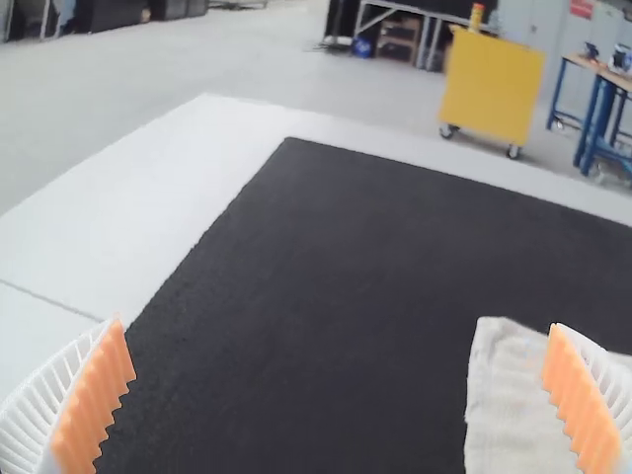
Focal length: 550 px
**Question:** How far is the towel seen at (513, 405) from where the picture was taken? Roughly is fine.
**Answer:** 0.40 metres

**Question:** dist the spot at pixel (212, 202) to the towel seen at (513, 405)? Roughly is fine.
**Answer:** 0.41 metres

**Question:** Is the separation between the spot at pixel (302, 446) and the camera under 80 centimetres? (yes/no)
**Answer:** Yes

